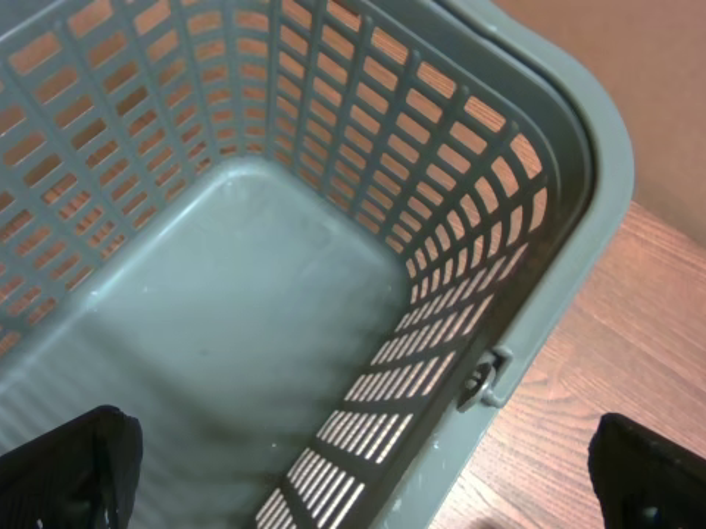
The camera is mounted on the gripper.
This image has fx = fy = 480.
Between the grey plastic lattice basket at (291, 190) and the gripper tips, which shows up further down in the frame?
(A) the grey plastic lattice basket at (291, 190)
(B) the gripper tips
(B) the gripper tips
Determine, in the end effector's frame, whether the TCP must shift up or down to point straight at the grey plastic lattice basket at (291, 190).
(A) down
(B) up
(A) down
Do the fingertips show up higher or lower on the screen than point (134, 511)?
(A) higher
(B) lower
(A) higher
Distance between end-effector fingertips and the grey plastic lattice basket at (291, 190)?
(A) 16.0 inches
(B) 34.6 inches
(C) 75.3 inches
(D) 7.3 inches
(A) 16.0 inches
